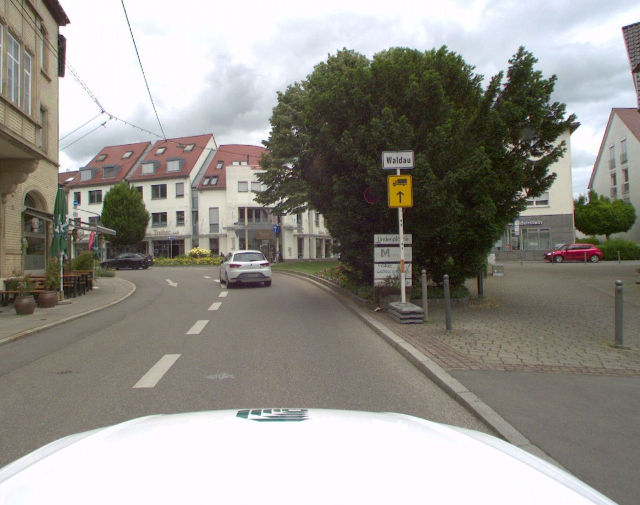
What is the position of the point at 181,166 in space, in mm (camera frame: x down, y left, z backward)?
(-9832, 16293, -48793)

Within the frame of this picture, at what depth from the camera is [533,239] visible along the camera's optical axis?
4197cm

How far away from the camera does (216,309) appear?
10.8 m

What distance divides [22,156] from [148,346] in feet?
28.5

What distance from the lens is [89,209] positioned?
50.6 m

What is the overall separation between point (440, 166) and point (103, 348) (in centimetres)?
751

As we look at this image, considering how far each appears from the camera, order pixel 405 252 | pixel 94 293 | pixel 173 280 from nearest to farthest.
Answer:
pixel 405 252, pixel 94 293, pixel 173 280

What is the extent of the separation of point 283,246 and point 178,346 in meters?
43.3

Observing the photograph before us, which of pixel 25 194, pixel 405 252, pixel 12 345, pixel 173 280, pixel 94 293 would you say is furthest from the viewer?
pixel 173 280

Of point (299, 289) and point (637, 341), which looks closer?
point (637, 341)

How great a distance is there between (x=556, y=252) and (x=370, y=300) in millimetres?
28456

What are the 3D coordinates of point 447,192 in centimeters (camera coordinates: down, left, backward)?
(-118, -244, -905)

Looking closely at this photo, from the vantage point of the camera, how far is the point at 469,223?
9790 mm

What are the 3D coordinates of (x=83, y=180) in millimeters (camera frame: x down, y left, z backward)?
(-8903, 29737, -51200)

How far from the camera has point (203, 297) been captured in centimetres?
1367

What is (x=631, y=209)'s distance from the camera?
41.4m

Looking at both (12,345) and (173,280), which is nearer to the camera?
(12,345)

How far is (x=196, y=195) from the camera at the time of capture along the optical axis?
158 ft

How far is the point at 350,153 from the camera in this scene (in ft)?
30.5

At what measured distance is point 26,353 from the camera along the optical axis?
637cm

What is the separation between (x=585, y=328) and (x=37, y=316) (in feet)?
36.7

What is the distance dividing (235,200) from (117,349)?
4195 centimetres

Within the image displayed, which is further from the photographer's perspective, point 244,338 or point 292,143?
point 292,143
